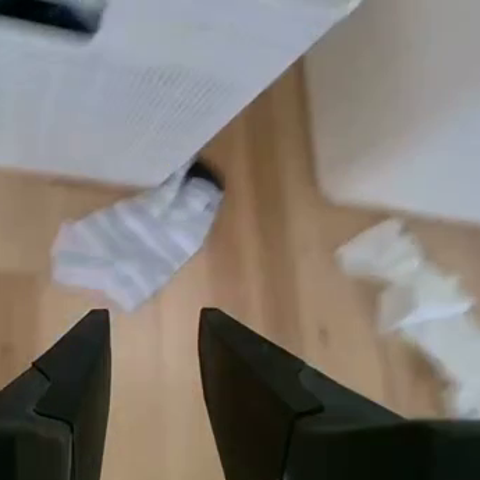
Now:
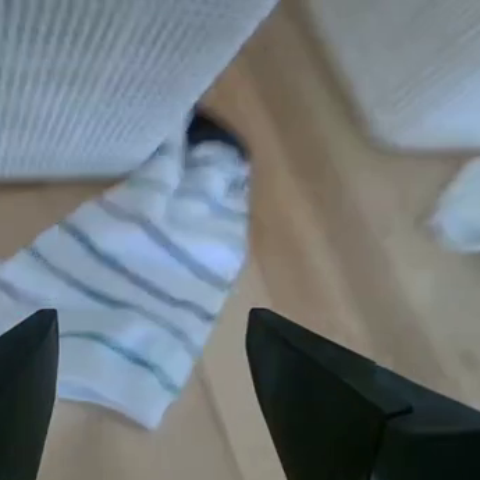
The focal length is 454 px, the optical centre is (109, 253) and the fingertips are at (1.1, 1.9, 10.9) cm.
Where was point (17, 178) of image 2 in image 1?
[89, 182]
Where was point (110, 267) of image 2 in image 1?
[127, 235]
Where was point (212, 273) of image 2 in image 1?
[180, 249]
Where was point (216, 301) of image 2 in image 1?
[178, 264]
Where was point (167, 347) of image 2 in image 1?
[144, 278]
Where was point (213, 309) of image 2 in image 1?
[175, 267]
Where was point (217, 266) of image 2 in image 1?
[184, 247]
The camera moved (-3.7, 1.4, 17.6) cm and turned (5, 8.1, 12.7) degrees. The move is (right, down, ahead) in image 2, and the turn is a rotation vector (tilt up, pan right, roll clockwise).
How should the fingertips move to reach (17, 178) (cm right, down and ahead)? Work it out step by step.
In image 1: (89, 182)
Lens distortion: small
Corrected for the turn = (89, 182) rotated by (-5, -8.1, -12.7) degrees = (14, 234)
Parallax in y = 234 - 178 = 56 px
Pixels from centre = 234 - 253 = -19 px
Depth = (focal length * move down - pixels from centre * move ahead) / parallax = (454 * 1.4 - (-19) * 17.6) / 56 = (635.6 - (-334.4)) / 56 = 970 / 56 = 17.3 cm
Right of the camera = (x - centre x) * depth / focal length = (17 - 109) * 17.3 / 454 = -3.5 cm
Down from the camera = (y - centre y) * depth / focal length = (178 - 253) * 17.3 / 454 = -2.9 cm
Offset = (right, down, depth) - fingertips = (-3.5, -2.9, 17.3) - (1.1, 1.9, 10.9) = (-4.6, -4.8, 6.4) cm
Would the fingertips close on that exact spot? no
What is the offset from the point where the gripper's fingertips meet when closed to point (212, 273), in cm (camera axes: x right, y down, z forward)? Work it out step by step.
In image 1: (180, 249)
Lens distortion: small
Corrected for the turn = (180, 249) rotated by (-5, -8.1, -12.7) degrees = (118, 280)
Parallax in x = 118 - 212 = -94 px
Pixels from centre = 118 - 109 = 9 px
Depth = (focal length * move right - pixels from centre * move ahead) / parallax = (454 * (-3.7) - 9 * 17.6) / (-94) = (-1679.8 - 158.4) / (-94) = -1838.2 / (-94) = 19.6 cm
Right of the camera = (x - centre x) * depth / focal length = (212 - 109) * 19.6 / 454 = 4.4 cm
Down from the camera = (y - centre y) * depth / focal length = (273 - 253) * 19.6 / 454 = 0.9 cm
Offset = (right, down, depth) - fingertips = (4.4, 0.9, 19.6) - (1.1, 1.9, 10.9) = (3.3, -1.0, 8.7) cm
Would the fingertips close on that exact spot? no
